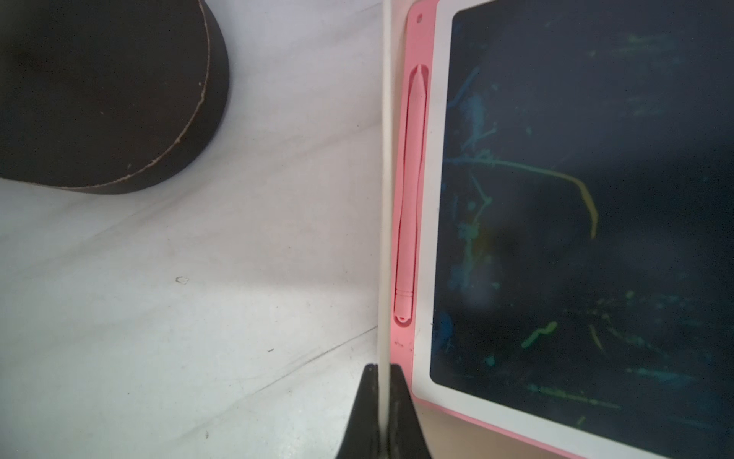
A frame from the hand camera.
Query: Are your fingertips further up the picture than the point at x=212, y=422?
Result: Yes.
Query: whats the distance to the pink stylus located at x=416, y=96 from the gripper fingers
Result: Around 11.2 cm to the pink stylus located at x=416, y=96.
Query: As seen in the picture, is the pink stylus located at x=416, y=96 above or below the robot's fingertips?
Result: In the picture, the pink stylus located at x=416, y=96 is above the robot's fingertips.
